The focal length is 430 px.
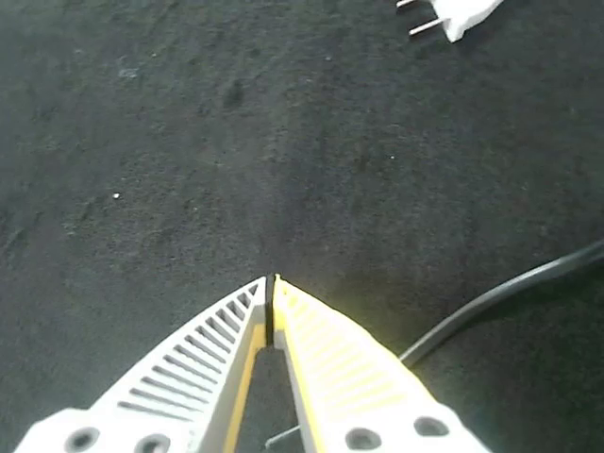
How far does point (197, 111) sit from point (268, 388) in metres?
0.110

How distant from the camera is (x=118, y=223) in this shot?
174 mm

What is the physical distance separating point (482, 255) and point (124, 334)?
0.438 ft

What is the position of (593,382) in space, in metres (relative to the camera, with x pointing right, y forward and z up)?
(0.091, 0.130, -0.049)

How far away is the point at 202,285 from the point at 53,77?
119 mm

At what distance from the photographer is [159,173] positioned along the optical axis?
0.570ft

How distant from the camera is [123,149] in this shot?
0.588 feet

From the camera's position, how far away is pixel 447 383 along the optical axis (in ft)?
0.454

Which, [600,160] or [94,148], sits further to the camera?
[94,148]

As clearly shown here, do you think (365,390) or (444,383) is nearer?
(365,390)

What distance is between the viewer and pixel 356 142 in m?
0.158

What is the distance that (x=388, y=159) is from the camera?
0.508ft

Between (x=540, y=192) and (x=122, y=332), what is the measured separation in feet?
0.518

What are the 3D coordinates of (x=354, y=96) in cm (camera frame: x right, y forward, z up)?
(2.3, 16.2, 4.7)

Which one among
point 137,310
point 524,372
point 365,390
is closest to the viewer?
point 365,390

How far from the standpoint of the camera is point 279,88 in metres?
0.169

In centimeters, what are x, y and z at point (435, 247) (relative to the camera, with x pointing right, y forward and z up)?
(4.9, 14.6, -0.9)

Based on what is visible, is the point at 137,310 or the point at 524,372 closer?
the point at 524,372

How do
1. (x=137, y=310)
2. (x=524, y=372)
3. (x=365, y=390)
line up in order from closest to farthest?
(x=365, y=390)
(x=524, y=372)
(x=137, y=310)

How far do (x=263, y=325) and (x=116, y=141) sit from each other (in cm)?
11.1

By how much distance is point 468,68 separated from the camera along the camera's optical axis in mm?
155

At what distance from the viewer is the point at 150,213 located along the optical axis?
0.563ft
